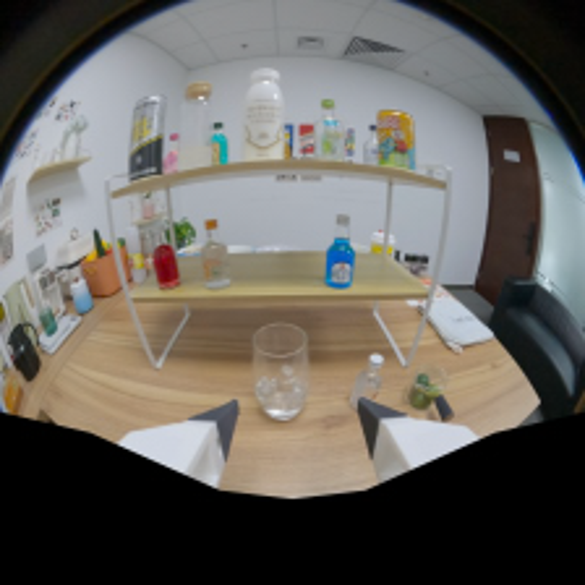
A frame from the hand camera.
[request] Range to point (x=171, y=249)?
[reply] It's about 11.9 inches away.
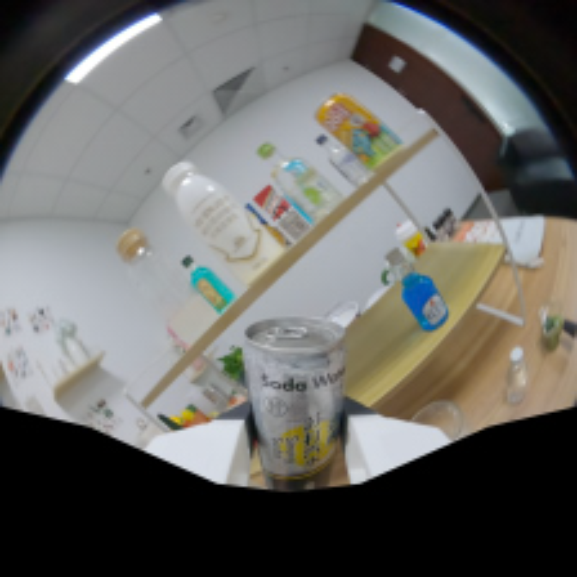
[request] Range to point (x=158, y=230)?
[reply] It's about 76.5 inches away.
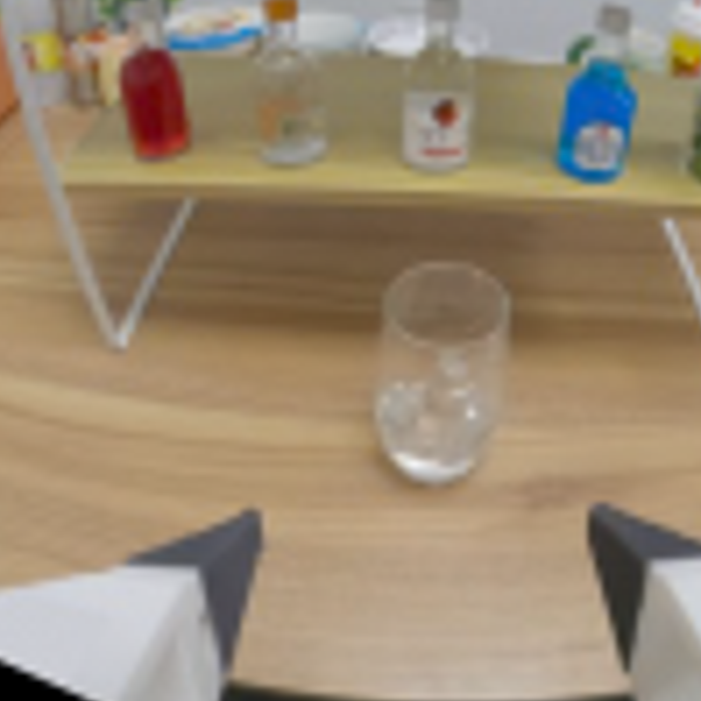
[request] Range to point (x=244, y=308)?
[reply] It's about 19.6 inches away.
